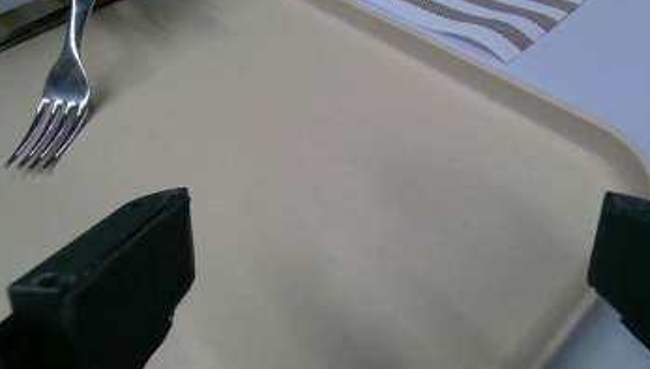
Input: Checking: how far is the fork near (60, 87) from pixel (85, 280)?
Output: It's about 217mm.
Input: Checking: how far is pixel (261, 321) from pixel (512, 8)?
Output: It's about 220mm.
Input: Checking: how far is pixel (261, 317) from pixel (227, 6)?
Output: It's about 218mm.
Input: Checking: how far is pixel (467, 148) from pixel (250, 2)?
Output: It's about 187mm.
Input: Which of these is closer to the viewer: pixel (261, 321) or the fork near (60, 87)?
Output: Going with pixel (261, 321).
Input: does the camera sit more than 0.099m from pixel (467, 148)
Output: Yes
